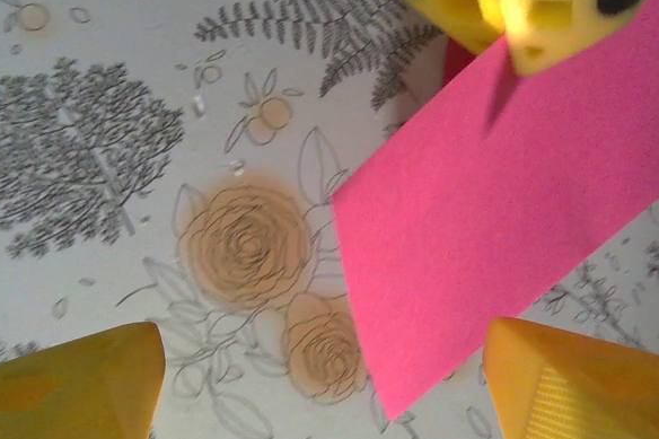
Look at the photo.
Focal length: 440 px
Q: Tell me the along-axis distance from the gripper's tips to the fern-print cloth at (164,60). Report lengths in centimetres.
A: 8 centimetres
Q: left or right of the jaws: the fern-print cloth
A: Left
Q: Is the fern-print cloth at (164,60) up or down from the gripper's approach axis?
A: Up
